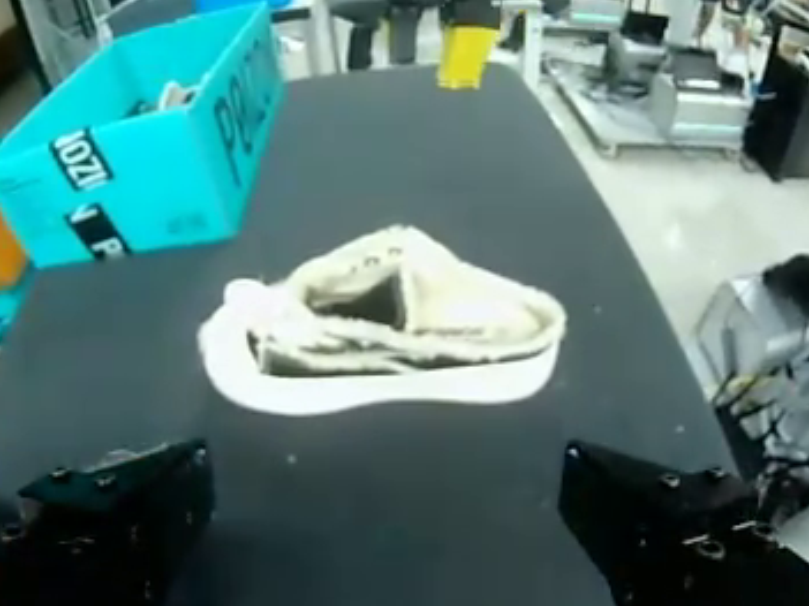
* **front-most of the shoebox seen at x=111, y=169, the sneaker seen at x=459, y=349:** the sneaker
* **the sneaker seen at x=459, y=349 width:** 5 inches
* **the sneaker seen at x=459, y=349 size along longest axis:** 10 inches
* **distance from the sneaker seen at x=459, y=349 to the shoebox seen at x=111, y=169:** 14 inches
